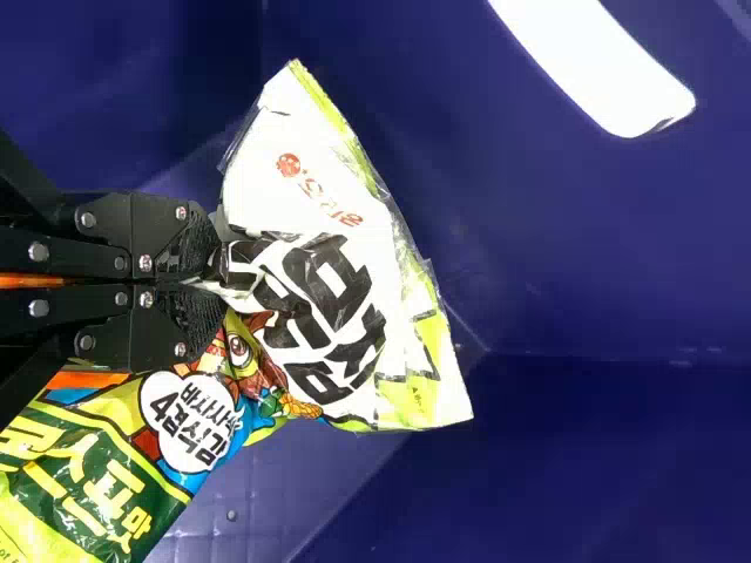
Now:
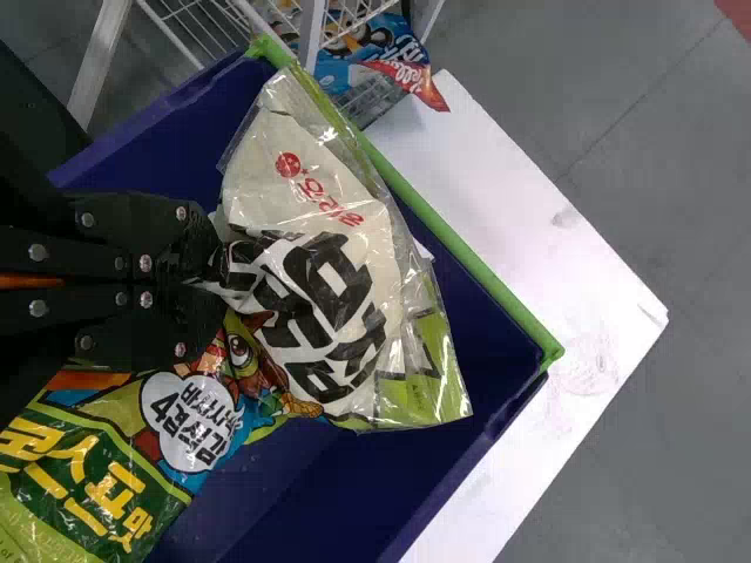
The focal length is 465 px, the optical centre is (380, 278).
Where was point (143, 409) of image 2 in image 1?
[143, 409]
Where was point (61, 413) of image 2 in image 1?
[60, 411]
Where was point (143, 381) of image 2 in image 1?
[142, 380]
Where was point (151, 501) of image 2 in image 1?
[150, 501]
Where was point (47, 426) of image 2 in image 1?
[46, 424]
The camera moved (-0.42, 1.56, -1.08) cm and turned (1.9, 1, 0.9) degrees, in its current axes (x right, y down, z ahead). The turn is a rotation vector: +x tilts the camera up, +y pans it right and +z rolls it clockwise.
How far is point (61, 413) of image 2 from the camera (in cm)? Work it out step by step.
Match in image 1: (60, 411)
Lens distortion: small
Corrected for the turn = (60, 411) rotated by (-1.9, -1, -0.9) degrees = (47, 435)
Parallax in y = 435 - 413 = 22 px
Pixels from centre = 435 - 278 = 157 px
Depth = (focal length * move down - pixels from centre * move ahead) / parallax = (465 * 1.56 - 157 * (-1.08)) / 22 = (725.4 - (-169.56)) / 22 = 894.96 / 22 = 40.7 cm
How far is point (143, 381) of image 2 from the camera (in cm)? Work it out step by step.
Match in image 1: (142, 380)
Lens distortion: small
Corrected for the turn = (142, 380) rotated by (-1.9, -1, -0.9) degrees = (131, 401)
Parallax in y = 401 - 381 = 20 px
Pixels from centre = 401 - 278 = 123 px
Depth = (focal length * move down - pixels from centre * move ahead) / parallax = (465 * 1.56 - 123 * (-1.08)) / 20 = (725.4 - (-132.84)) / 20 = 858.24 / 20 = 42.9 cm
